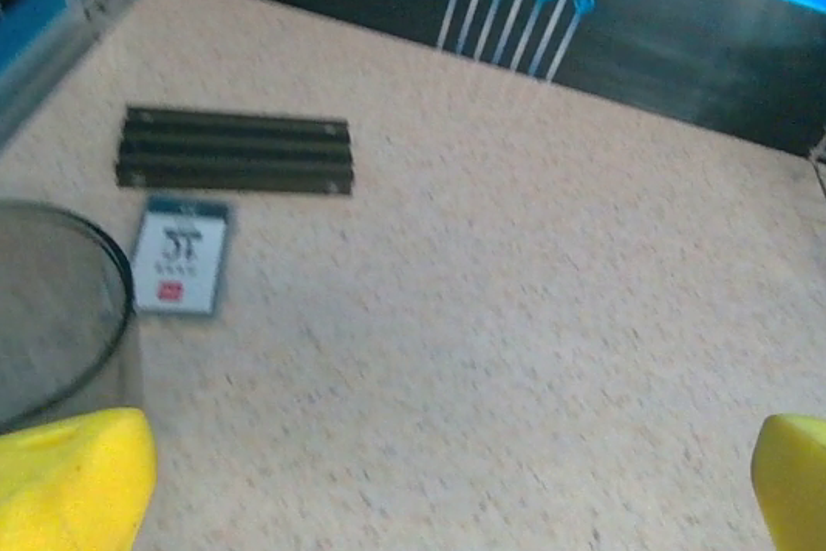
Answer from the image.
Query: What does the small card measure across? Roughly is fine.
Result: 49 millimetres
Query: camera to the small card distance pls
Roughly is fine.
Result: 351 millimetres
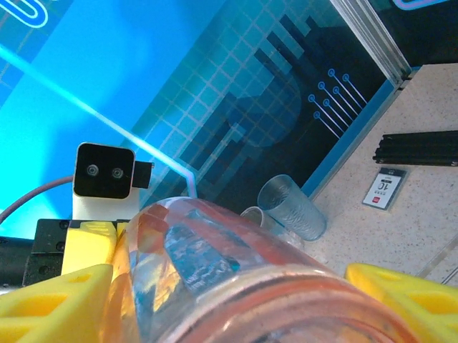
Query: What does the small white card measure across? Roughly is fine.
Result: 45 millimetres
Query: camera to the small white card distance pls
Roughly is fine.
Result: 507 millimetres
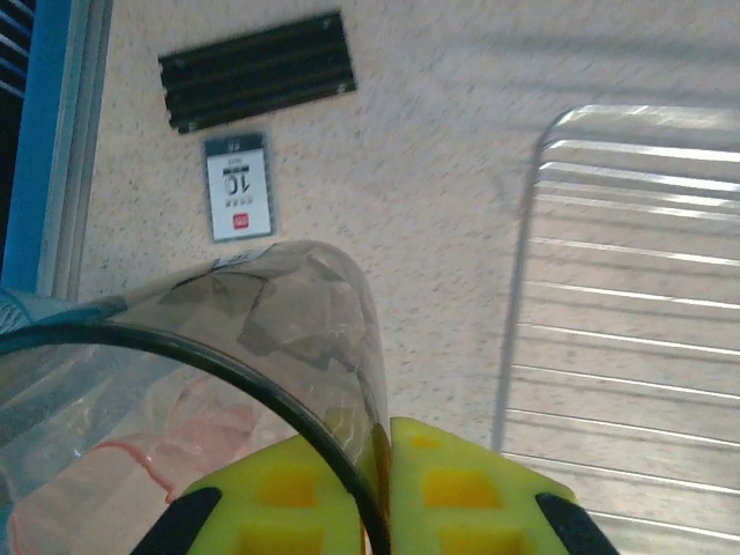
Query: What does the white label seen at 237,178 measure across? Roughly is fine.
Result: 45 millimetres
Query: camera to the white label seen at 237,178 distance pls
Roughly is fine.
Result: 350 millimetres
